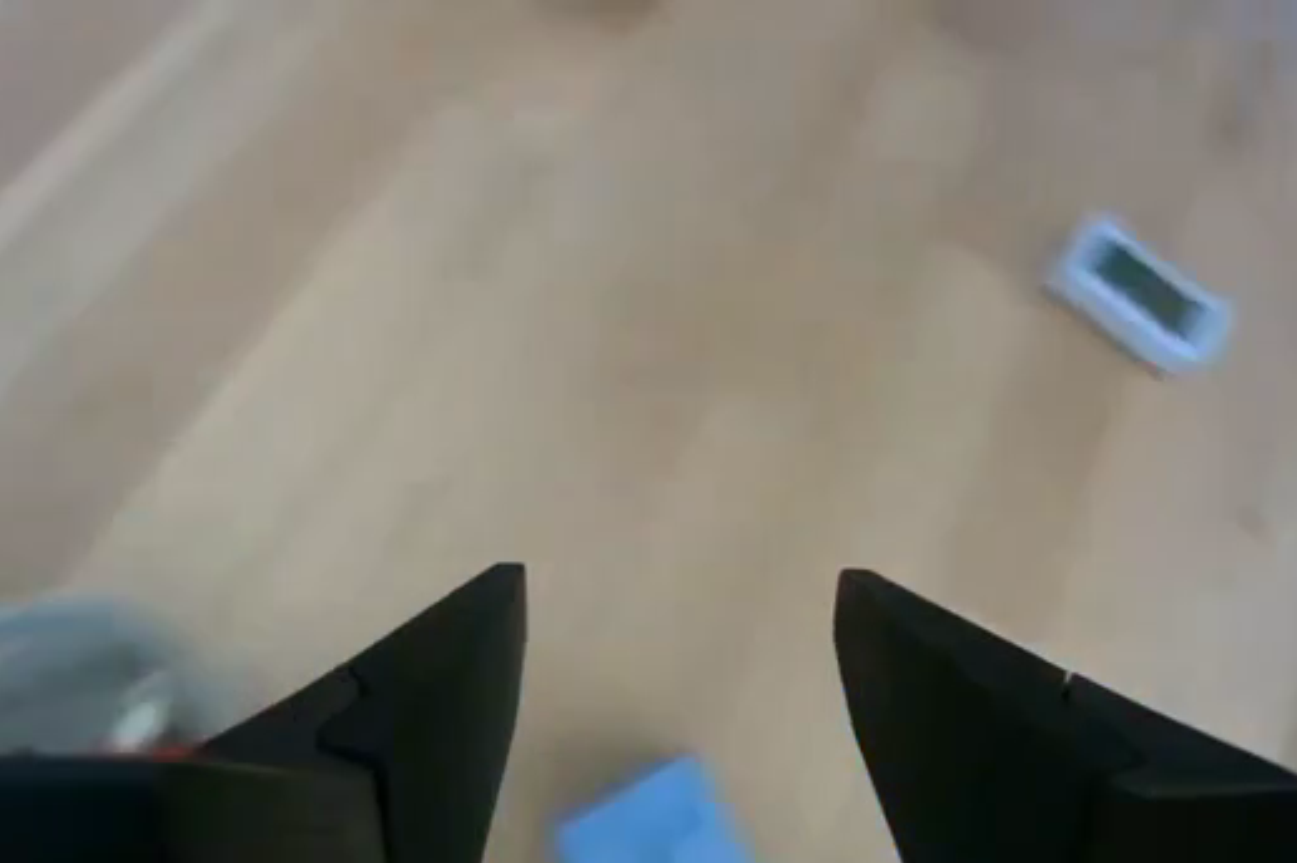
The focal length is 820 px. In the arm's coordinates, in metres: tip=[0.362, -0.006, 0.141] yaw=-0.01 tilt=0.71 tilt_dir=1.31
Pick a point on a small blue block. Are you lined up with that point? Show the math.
Small blue block: at (648, 849)
Where the gripper would land if it went straight down: (540, 679)
Error right in the image ≈ 0.026 m
Error up in the image ≈ -0.045 m
Image right, in the arm's axes = (cos(yaw), sin(yaw)) = (cos(-0.01), sin(-0.01)) = (1.000, -0.010)
Image up, in the arm's axes = (-sin(yaw), cos(yaw)) = (0.010, 1.000)
Move = error right · image right + error up · image up = 0.026 · (1.000, -0.010) + (-0.045) · (0.010, 1.000) = (0.026, -0.045) m
Goal = tip + move = (0.362, -0.006) + (0.026, -0.045) = (0.388, -0.051) m
Length of the move = √(0.026² + (-0.045)²) = 0.052 m
Lined up (within 0.02 m)? 0.052 ≥ 0.02, so no
